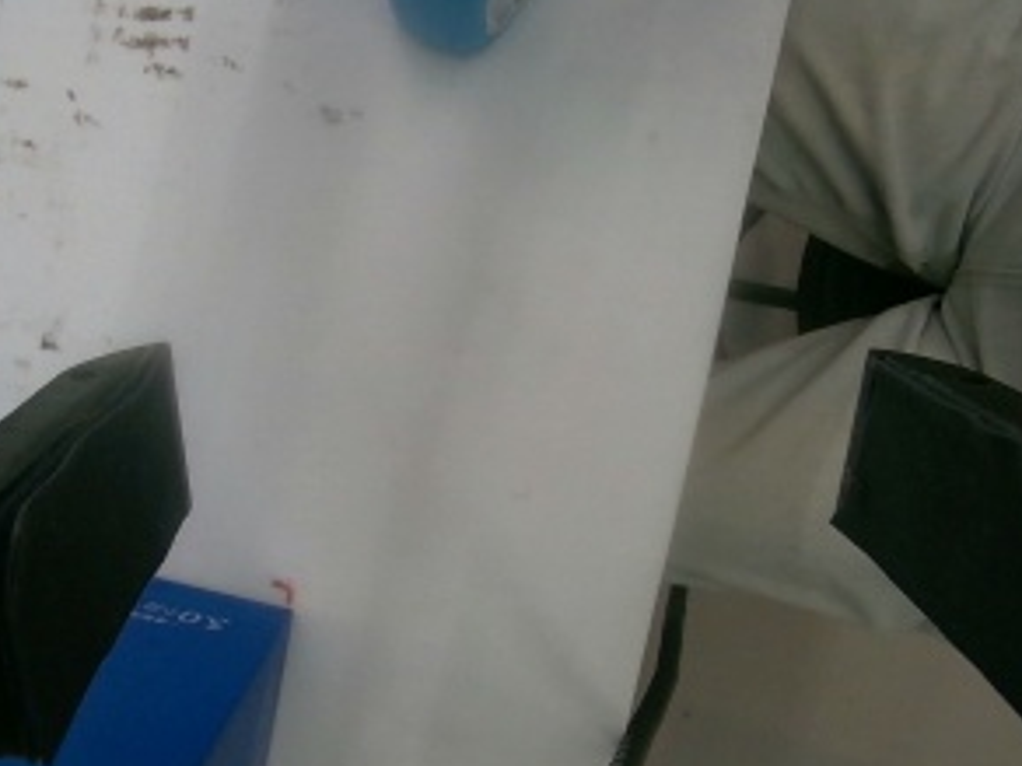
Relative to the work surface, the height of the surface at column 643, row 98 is 0 mm.
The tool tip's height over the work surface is 184 mm.
